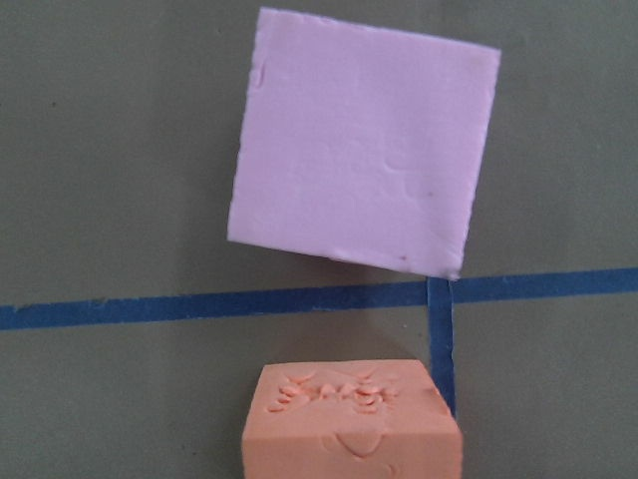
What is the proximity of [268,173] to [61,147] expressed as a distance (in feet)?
0.342

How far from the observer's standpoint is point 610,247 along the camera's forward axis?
0.181 metres

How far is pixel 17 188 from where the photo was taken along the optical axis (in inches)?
6.96

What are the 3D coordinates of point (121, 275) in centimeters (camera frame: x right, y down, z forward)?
(-7.7, 1.3, 18.0)

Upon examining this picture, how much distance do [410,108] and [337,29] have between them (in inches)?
1.05

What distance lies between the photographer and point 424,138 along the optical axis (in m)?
0.118

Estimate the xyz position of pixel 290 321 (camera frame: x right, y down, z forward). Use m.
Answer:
(-0.011, 0.032, 0.182)

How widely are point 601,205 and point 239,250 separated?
14.2 cm

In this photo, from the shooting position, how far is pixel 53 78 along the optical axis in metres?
0.174

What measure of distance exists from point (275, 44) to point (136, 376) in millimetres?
138

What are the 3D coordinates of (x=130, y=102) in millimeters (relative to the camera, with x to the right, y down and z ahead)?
(-71, -53, 175)

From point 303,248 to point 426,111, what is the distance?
47mm

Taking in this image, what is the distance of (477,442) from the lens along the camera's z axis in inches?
7.38

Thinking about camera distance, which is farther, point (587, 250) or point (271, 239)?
point (587, 250)

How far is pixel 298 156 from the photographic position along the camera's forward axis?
4.65 inches

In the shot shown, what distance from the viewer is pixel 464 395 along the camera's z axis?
0.186 meters

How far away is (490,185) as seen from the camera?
17.9cm

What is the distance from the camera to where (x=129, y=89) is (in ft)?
0.572

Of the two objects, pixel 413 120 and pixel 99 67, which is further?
pixel 99 67

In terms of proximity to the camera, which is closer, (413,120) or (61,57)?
(413,120)

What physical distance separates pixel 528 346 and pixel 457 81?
0.117 metres
